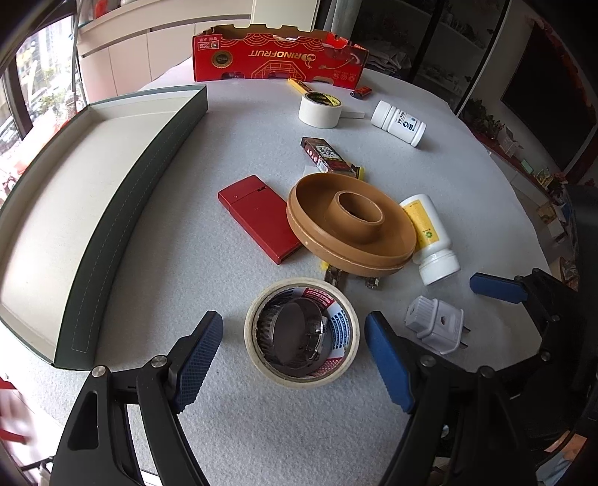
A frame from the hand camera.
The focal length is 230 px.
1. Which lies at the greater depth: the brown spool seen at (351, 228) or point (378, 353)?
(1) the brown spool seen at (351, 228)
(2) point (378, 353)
1
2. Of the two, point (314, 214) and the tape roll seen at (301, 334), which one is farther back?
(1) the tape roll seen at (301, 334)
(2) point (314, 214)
2
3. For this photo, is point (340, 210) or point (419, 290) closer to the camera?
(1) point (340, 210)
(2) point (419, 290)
1
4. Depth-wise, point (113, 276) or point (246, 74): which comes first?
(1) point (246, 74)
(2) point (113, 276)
2
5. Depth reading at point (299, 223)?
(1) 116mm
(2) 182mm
1
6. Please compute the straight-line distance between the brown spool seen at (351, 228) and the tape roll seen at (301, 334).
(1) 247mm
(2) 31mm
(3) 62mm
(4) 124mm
3
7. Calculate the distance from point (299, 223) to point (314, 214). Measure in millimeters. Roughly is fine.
20mm.
